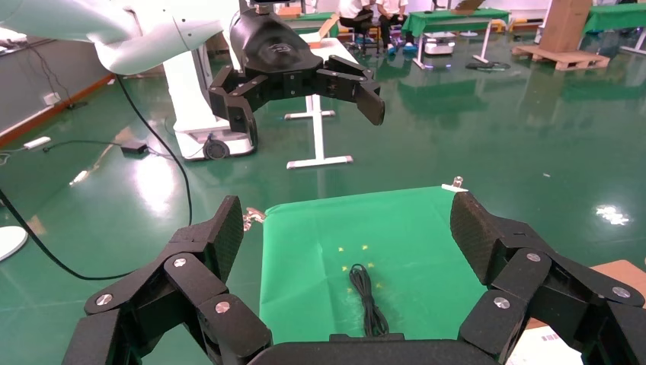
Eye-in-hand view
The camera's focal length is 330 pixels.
Prompt: Need to know the nearer one: the spot at pixel (x=570, y=196) or the spot at pixel (x=154, y=319). Return JSON.
Response: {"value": "spot at pixel (x=154, y=319)"}

Prompt: Looking at this photo, what's the depth of the spot at pixel (x=581, y=60) (inches)? Return JSON.
Response: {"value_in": 96.9}

Prompt: How much distance separates the camera from the spot at pixel (x=531, y=202) (inches)? Return JSON.
Response: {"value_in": 41.3}

Prompt: Would you say the spot at pixel (x=393, y=204) or the spot at pixel (x=466, y=157) is farther from the camera? Return JSON.
Response: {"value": "spot at pixel (x=466, y=157)"}

Prompt: What depth does the camera see the spot at pixel (x=497, y=194) at (inches)? Return JSON.
Response: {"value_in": 43.4}

